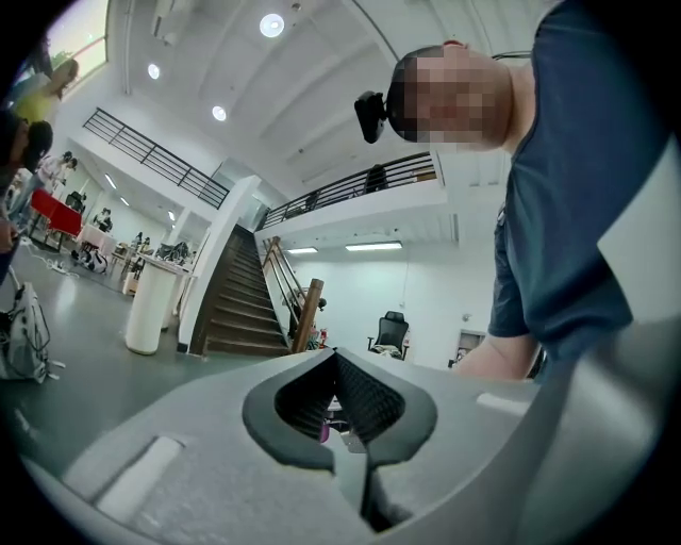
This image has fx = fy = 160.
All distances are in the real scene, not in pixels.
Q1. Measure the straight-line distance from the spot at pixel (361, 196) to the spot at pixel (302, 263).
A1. 3.08 m

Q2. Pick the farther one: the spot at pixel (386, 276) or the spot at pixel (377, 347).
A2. The spot at pixel (386, 276)

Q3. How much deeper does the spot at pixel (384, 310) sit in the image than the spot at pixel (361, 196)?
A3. 0.40 m

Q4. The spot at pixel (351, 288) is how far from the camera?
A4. 3.64 m

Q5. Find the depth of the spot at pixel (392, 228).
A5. 2.95 m

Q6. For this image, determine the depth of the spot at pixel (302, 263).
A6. 5.05 m

